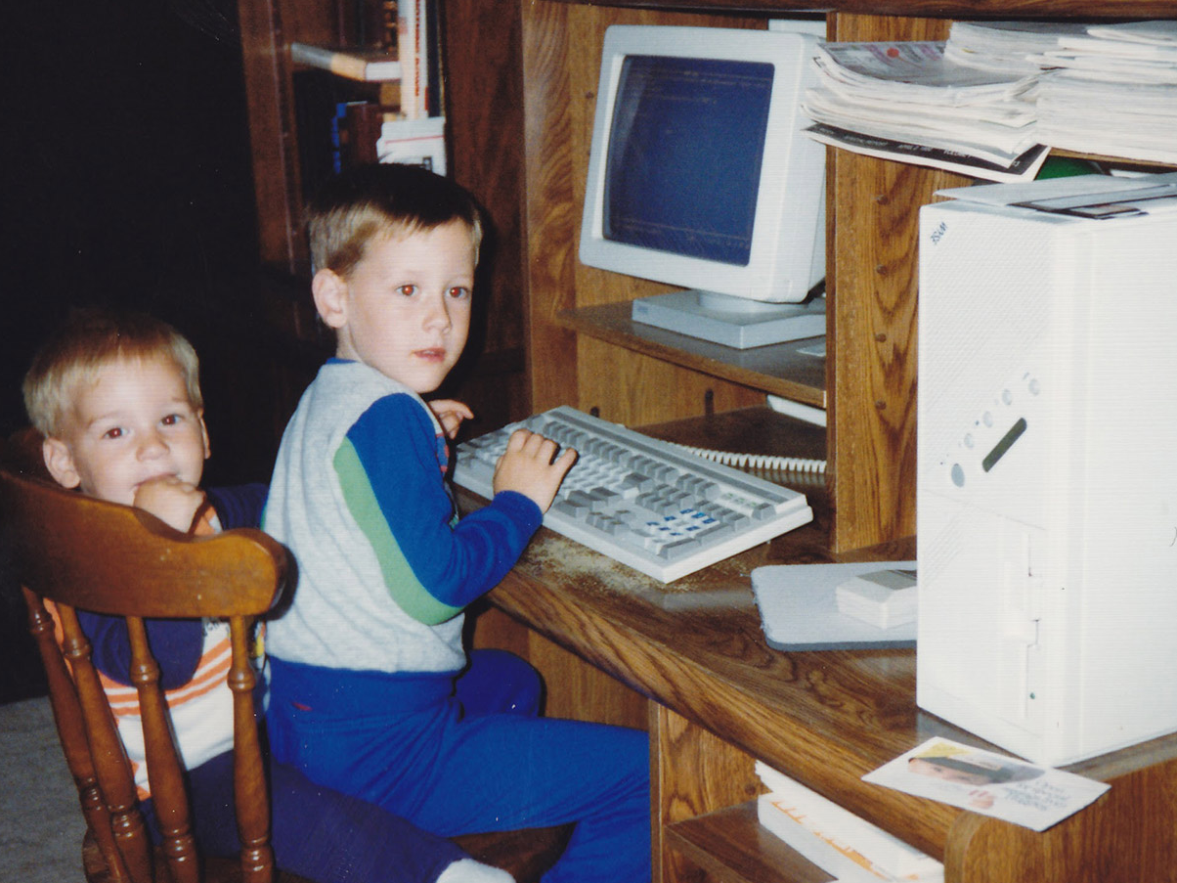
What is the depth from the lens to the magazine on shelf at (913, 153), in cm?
127.5
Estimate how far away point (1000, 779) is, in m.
1.028
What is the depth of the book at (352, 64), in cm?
240.6
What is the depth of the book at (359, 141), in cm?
243.9
